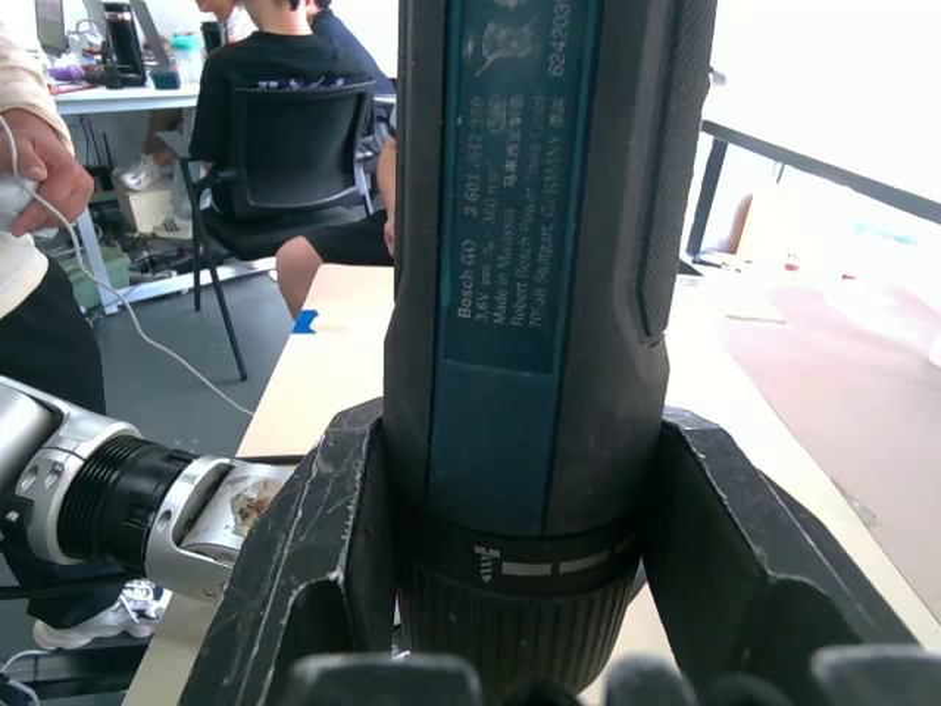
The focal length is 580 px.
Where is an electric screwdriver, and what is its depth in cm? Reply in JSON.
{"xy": [550, 113], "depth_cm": 5.8}
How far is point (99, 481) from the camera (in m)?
0.244
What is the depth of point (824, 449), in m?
0.411
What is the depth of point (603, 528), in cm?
7.3
